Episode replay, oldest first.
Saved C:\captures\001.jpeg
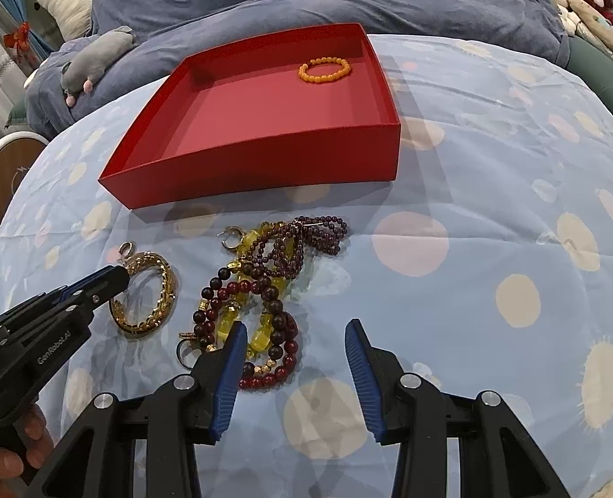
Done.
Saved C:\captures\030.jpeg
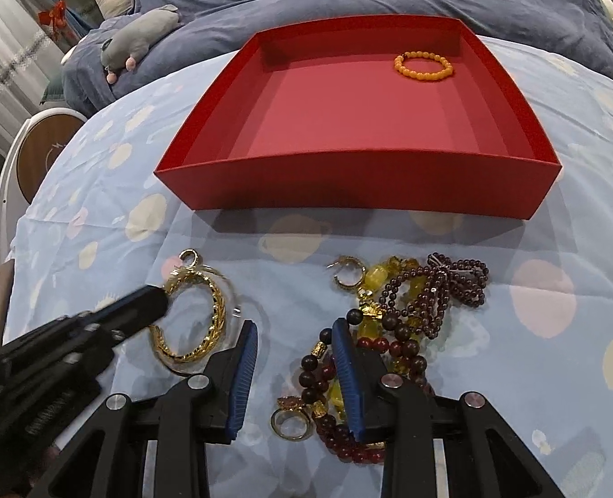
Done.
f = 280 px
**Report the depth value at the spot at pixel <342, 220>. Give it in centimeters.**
The spot at pixel <342, 220> sits about 16.6 cm away.

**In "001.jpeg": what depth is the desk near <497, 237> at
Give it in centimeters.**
Maybe 15.4 cm.

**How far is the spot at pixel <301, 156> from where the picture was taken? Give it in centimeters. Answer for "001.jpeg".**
I'd estimate 17.3 cm.

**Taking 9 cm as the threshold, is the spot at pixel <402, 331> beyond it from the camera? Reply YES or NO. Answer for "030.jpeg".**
YES.

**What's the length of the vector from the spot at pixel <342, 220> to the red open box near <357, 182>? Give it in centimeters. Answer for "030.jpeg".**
It comes to 2.9 cm.

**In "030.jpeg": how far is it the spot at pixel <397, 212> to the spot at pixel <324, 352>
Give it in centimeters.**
Just about 9.0 cm.

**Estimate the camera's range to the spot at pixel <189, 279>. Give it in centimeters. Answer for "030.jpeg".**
That's 17.6 cm.

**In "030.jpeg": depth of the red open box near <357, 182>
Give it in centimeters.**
Close to 14.4 cm.

